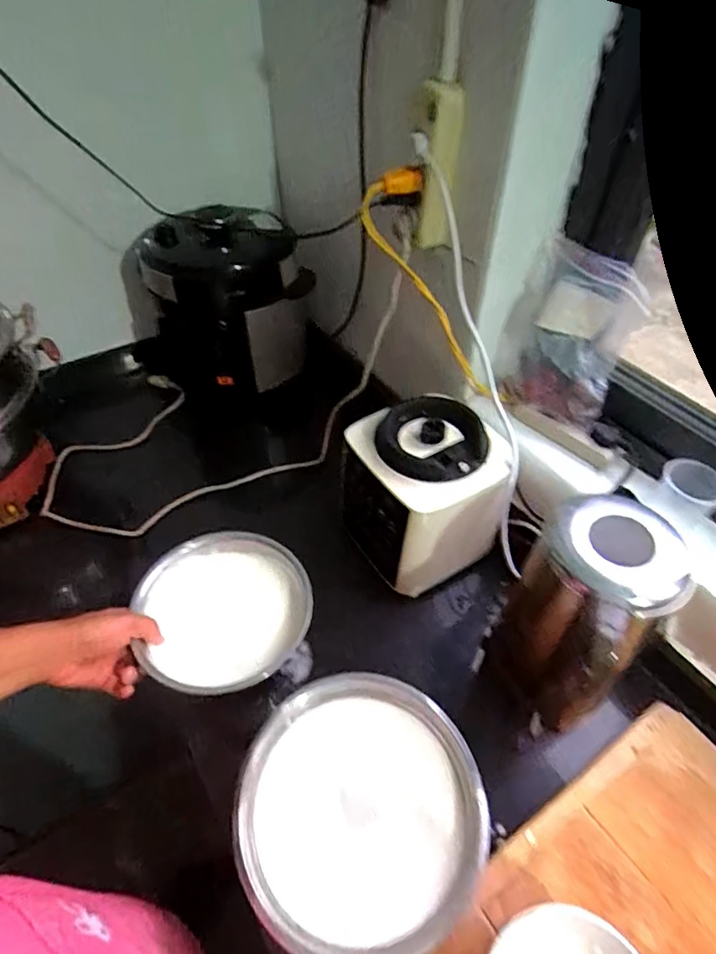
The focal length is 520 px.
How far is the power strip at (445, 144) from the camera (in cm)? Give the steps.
Edges: (439, 78), (439, 247)
Actual size ~ 19.7 cm
Size in pixels = 247 - 78 = 169 px
Distance = focal length * actual size / size in pixels = 520 * 19.7 / 169 = 60.6 cm
